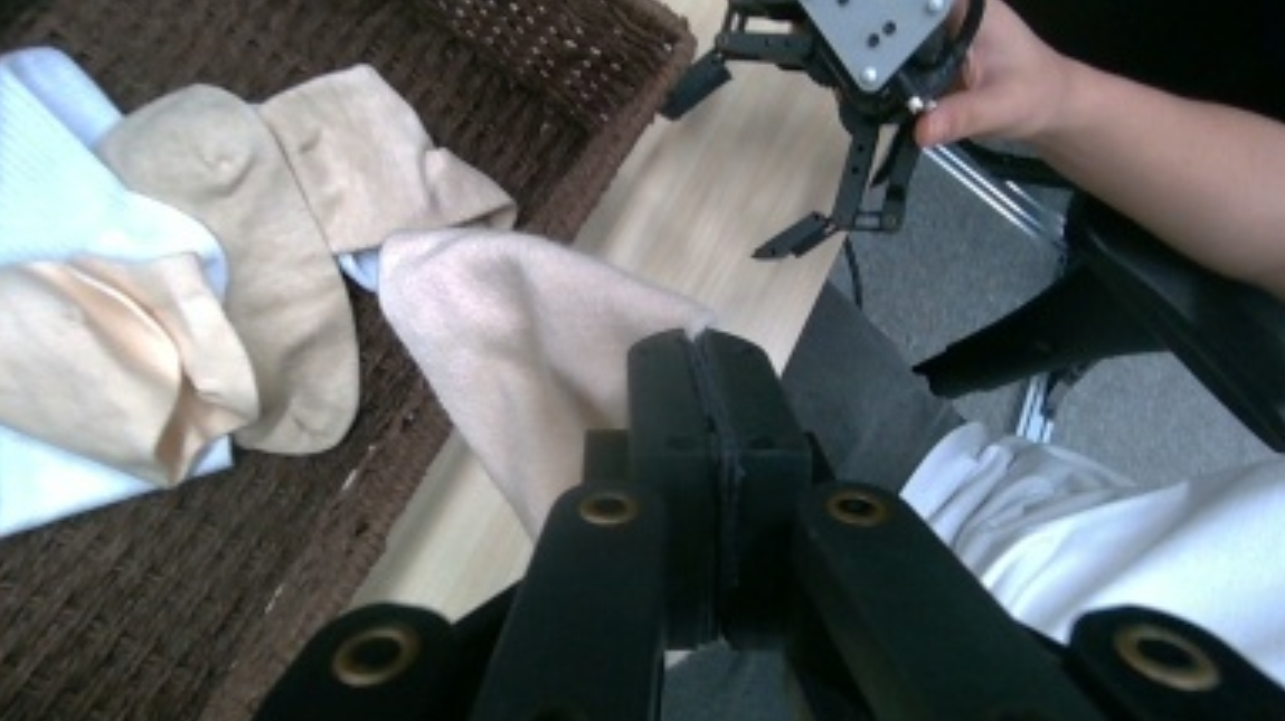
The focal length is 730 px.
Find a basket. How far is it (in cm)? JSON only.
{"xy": [109, 628], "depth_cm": 29.1}
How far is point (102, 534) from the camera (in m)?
0.295
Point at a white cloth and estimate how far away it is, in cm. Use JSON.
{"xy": [1206, 548], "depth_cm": 37.1}
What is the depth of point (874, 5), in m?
0.287
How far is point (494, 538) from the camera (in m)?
0.358
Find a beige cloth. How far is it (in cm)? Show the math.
Pixel: (95, 357)
Edge pixels: (94, 259), (101, 460)
Size in pixels = √((101 − 94)² + (460 − 259)²) = 201 px
Physical size ≈ 7.9 cm
Depth = focal length × physical size ÷ size in pixels = 730 × 7.9 ÷ 201 = 28.7 cm
